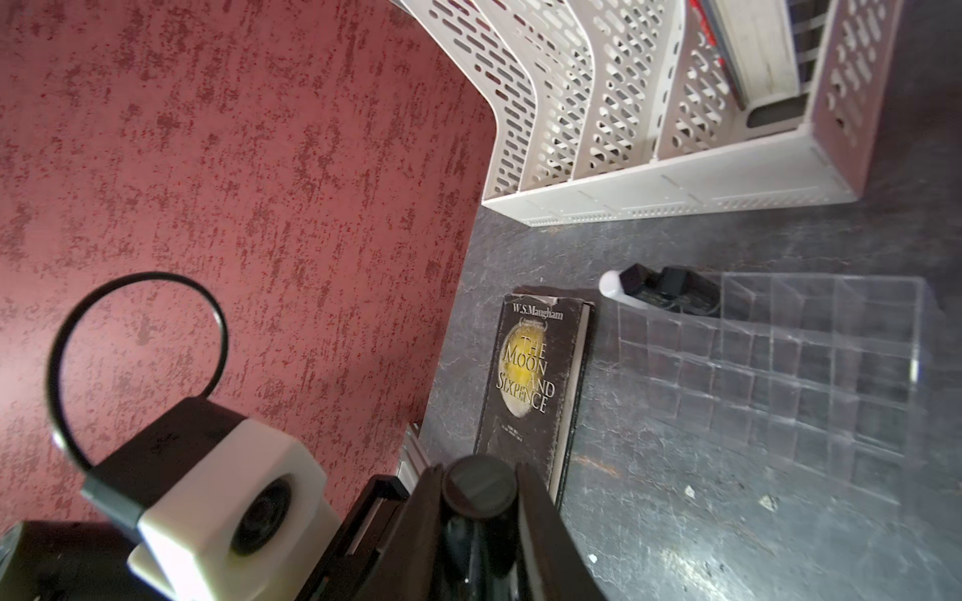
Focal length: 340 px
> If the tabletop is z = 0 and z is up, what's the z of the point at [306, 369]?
approximately 8.7 in
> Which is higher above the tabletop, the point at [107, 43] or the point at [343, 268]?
the point at [107, 43]
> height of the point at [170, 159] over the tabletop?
approximately 17.9 in
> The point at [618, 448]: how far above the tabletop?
approximately 0.0 in
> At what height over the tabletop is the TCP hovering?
approximately 9.2 in
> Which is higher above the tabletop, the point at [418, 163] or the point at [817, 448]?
the point at [418, 163]
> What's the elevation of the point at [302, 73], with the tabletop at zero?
approximately 12.8 in
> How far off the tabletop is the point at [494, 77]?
approximately 4.4 in
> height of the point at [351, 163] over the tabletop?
approximately 8.9 in
